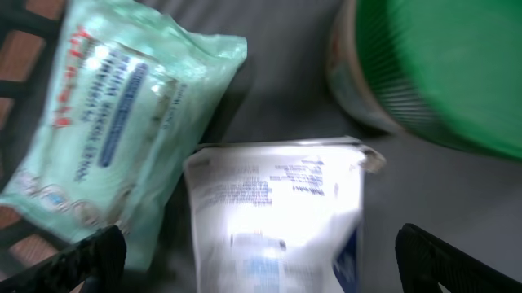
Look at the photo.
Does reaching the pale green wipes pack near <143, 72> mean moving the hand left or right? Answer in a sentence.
In this image, the pale green wipes pack near <143, 72> sits on the gripper's left.

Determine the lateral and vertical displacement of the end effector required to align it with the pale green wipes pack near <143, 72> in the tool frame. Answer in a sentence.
The alignment correction needed for the pale green wipes pack near <143, 72> in the gripper frame is 4.7 cm to the left and 5.2 cm up.

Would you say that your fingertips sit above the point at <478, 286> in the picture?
Yes.

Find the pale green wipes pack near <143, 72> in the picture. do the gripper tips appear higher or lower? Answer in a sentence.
The gripper tips are lower in the picture.

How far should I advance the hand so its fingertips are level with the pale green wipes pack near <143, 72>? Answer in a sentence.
Ignoring sideways offset, the pale green wipes pack near <143, 72> is ahead of the fingertips along the gripper's pointing direction by 3.9 cm.

